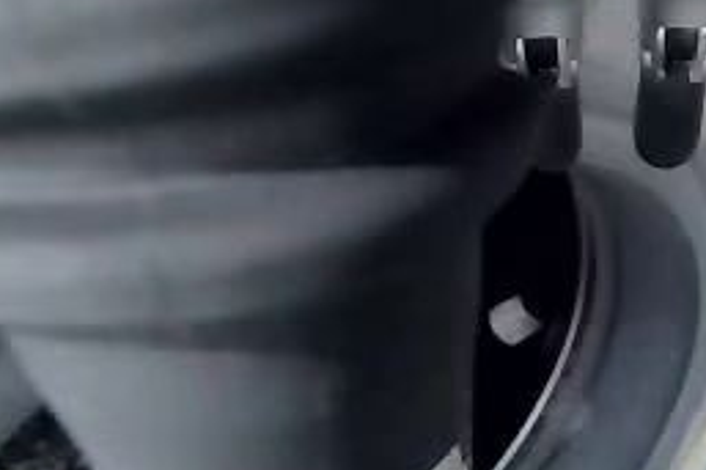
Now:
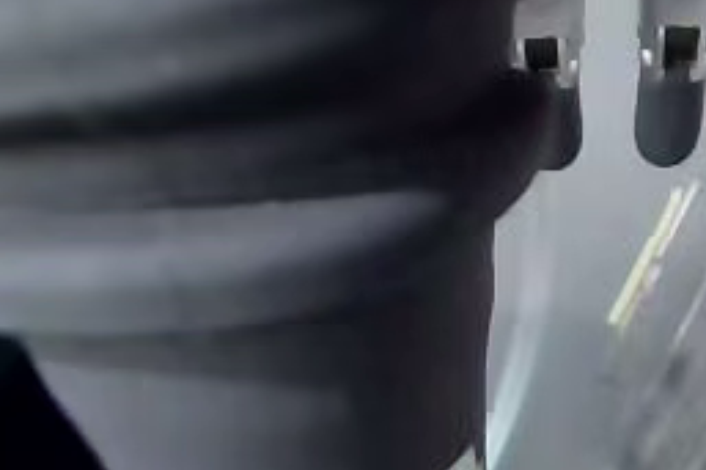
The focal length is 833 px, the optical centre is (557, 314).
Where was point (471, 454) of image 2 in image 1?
on the gripper
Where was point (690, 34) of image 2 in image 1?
on the gripper
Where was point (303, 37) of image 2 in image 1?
on the gripper
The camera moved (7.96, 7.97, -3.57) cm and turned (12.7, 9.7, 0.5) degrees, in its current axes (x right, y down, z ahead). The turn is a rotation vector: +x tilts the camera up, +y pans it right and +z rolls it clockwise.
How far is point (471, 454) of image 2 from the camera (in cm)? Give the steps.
In image 1: it moves with the camera, so can't triangulate
Depth by eye ~ 6.0 cm
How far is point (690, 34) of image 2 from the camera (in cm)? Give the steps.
In image 1: it moves with the camera, so can't triangulate
Depth by eye ~ 15.9 cm
